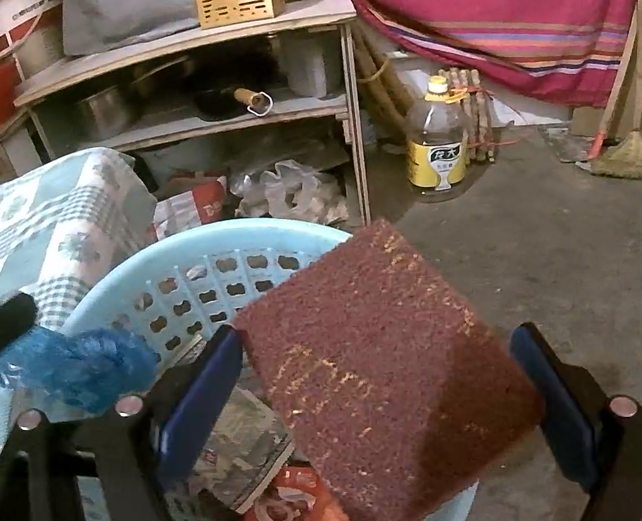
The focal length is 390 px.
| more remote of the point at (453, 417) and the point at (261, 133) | point at (261, 133) |
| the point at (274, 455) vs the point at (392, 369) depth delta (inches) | 7.5 |
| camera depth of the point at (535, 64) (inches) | 36.9 |
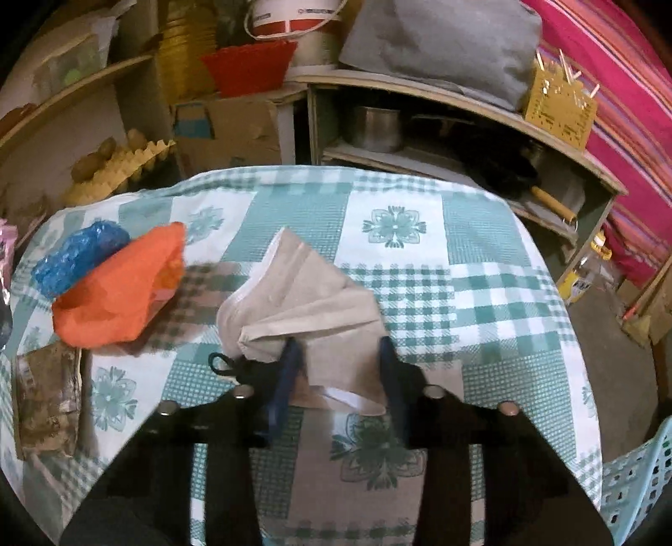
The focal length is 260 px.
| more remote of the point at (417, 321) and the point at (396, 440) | point at (417, 321) |
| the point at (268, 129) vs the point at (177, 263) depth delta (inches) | 11.8 |
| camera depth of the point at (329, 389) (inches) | 4.3 |
